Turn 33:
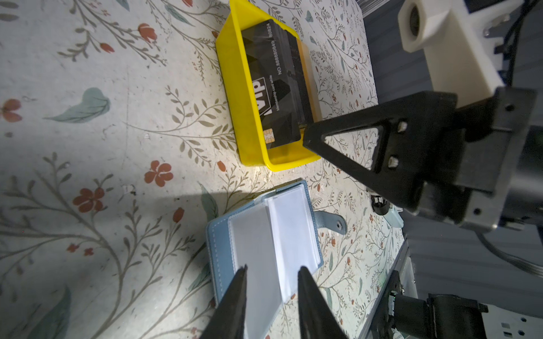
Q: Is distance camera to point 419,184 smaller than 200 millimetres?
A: yep
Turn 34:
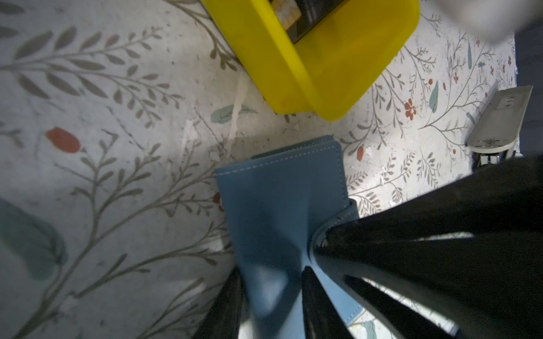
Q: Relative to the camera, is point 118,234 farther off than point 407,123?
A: nope
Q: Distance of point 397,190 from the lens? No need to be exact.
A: 166 millimetres
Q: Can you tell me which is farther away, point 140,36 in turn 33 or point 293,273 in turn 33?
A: point 293,273 in turn 33
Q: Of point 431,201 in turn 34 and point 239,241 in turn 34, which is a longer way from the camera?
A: point 239,241 in turn 34
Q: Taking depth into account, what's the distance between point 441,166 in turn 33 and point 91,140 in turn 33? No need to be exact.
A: 186 millimetres
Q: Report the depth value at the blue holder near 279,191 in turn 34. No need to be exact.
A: 84 millimetres
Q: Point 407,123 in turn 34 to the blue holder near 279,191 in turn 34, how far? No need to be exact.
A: 157 millimetres
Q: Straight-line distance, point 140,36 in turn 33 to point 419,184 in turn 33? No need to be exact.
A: 193 millimetres
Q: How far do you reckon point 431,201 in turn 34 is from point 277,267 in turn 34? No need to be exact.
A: 63 millimetres
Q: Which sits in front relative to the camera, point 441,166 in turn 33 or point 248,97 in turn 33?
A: point 441,166 in turn 33
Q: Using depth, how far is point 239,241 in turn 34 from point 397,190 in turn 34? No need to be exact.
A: 152 millimetres
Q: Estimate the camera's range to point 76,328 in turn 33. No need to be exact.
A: 91 millimetres
